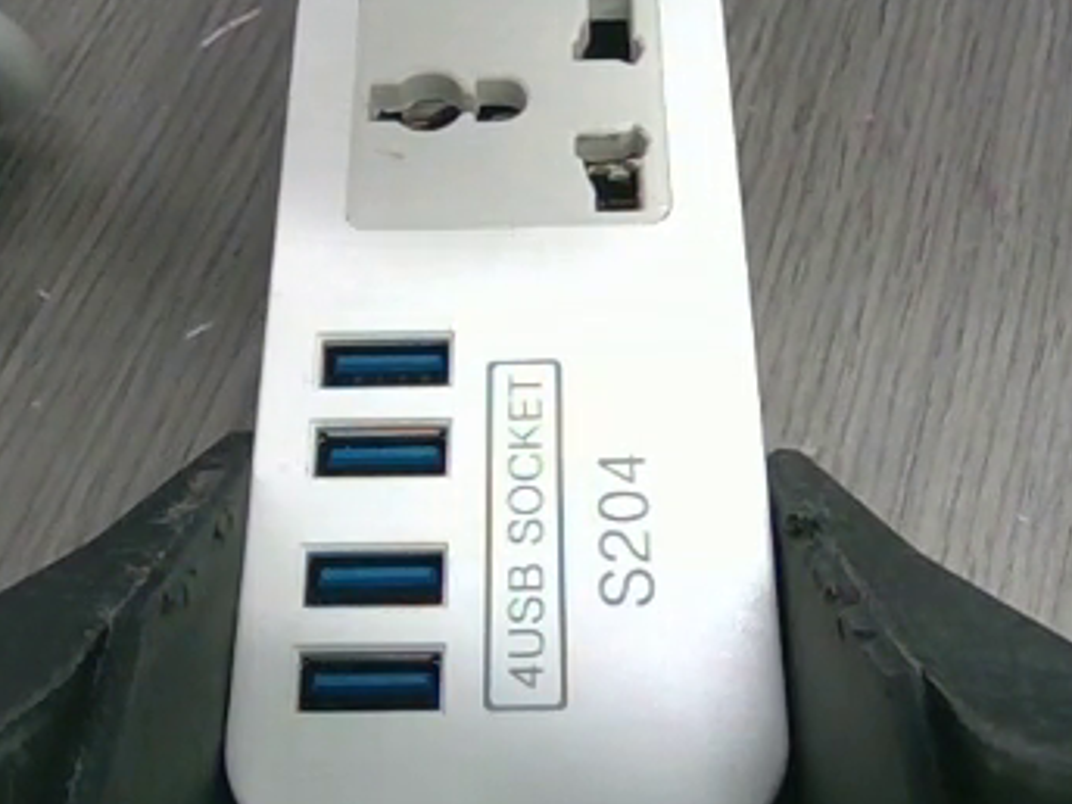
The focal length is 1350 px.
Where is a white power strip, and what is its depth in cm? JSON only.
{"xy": [509, 705], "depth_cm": 11.6}
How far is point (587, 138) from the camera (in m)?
0.143
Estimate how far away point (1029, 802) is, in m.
0.066
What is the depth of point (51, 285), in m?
0.173
